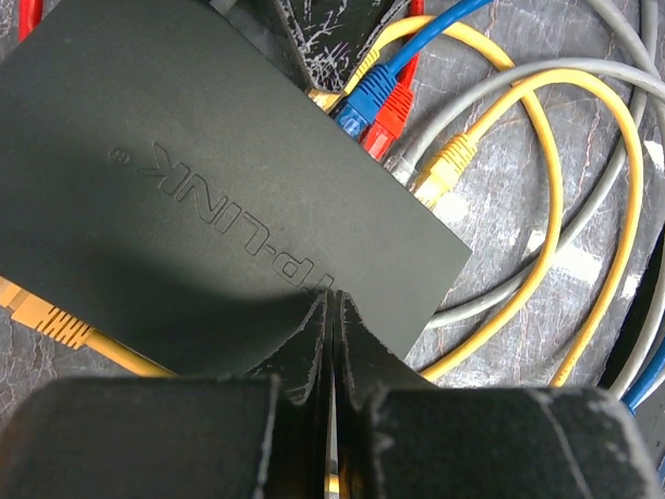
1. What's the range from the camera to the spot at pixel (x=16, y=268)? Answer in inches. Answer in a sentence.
The range from the camera to the spot at pixel (x=16, y=268) is 4.7 in.
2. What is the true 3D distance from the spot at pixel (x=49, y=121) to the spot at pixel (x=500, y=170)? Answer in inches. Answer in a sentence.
The direct distance between the spot at pixel (x=49, y=121) and the spot at pixel (x=500, y=170) works out to 7.1 in.
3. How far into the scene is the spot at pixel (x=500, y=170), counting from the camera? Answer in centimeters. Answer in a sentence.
In this image, the depth of the spot at pixel (x=500, y=170) is roughly 20.4 cm.
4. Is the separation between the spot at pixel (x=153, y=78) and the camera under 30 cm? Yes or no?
Yes.
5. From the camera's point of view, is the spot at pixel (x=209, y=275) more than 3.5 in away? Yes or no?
Yes.
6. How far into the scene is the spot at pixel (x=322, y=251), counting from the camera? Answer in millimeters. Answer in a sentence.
Along the camera's viewing axis, the spot at pixel (x=322, y=251) is 147 mm out.
